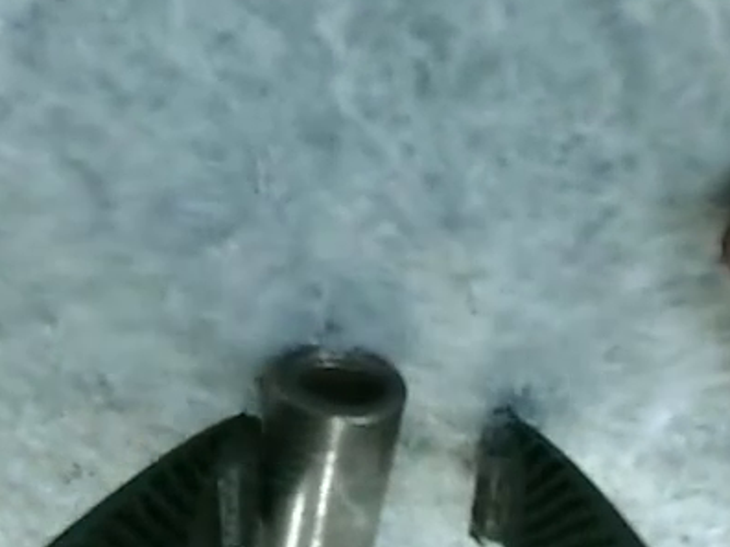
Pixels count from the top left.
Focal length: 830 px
The camera is separated from the surface at (391,345) by 148 millimetres.
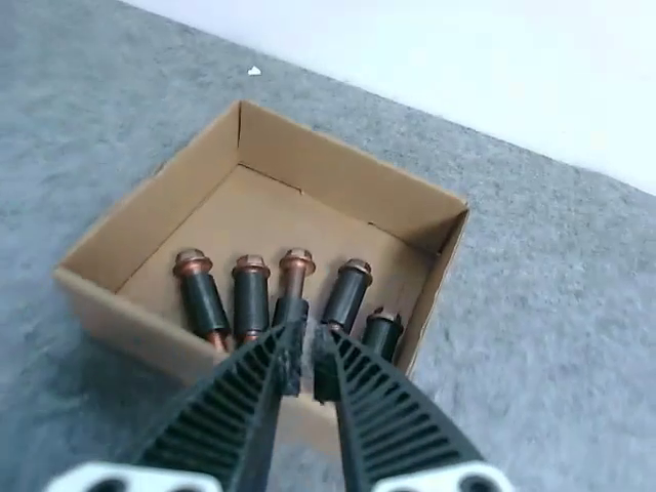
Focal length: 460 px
The camera is separated from the surface at (127,76) by 352 millimetres.
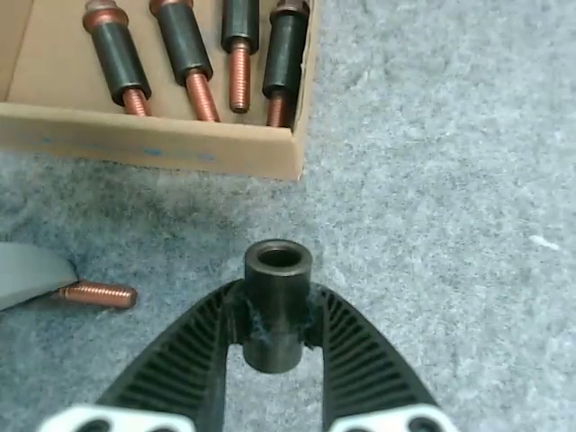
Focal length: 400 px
The camera is separated from the surface at (313,245) by 183 millimetres.
